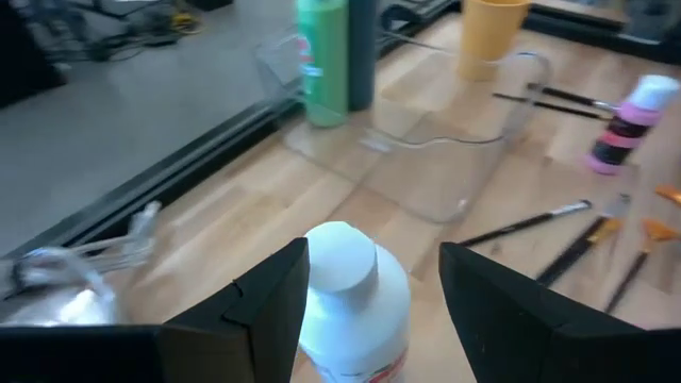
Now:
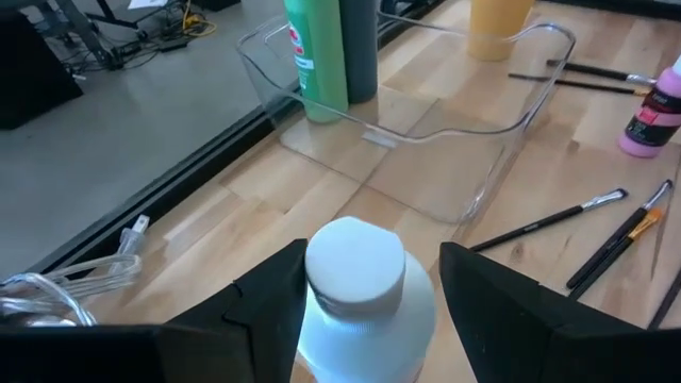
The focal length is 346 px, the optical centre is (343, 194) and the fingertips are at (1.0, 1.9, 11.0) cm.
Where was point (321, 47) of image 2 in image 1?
[327, 57]
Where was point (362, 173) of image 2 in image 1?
[358, 175]
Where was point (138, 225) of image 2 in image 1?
[150, 210]
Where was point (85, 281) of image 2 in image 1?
[101, 258]
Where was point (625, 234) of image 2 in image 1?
[585, 238]
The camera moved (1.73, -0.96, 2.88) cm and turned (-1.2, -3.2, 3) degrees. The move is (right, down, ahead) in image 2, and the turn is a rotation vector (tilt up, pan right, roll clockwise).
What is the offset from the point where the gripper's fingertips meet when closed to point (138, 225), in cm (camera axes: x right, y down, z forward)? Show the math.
Match in image 1: (150, 210)
Lens distortion: small
Without the rotation = (150, 210) rotated by (1.2, 3.2, -3) degrees = (176, 212)
Parallax in x = 176 - 138 = 38 px
Pixels from centre = 176 - 343 = -167 px
Depth = (focal length * move right - pixels from centre * move ahead) / parallax = (346 * 1.73 - (-167) * 2.88) / 38 = (598.58 - (-480.96)) / 38 = 1079.54 / 38 = 28.4 cm
Right of the camera: about -17.0 cm
Down from the camera: about 2.5 cm
Offset = (right, down, depth) - fingertips = (-17.0, 2.5, 28.4) - (1.0, 1.9, 11.0) = (-18.0, 0.6, 17.4) cm
Between the fingers? no
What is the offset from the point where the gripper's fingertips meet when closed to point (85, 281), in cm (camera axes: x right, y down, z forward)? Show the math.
Match in image 1: (101, 258)
Lens distortion: small
Without the rotation = (101, 258) rotated by (1.2, 3.2, -3) degrees = (133, 260)
Parallax in x = 133 - 85 = 48 px
Pixels from centre = 133 - 343 = -210 px
Depth = (focal length * move right - pixels from centre * move ahead) / parallax = (346 * 1.73 - (-210) * 2.88) / 48 = (598.58 - (-604.8)) / 48 = 1203.38 / 48 = 25.1 cm
Right of the camera: about -19.0 cm
Down from the camera: about 6.4 cm
Offset = (right, down, depth) - fingertips = (-19.0, 6.4, 25.1) - (1.0, 1.9, 11.0) = (-20.0, 4.5, 14.1) cm
Between the fingers? no
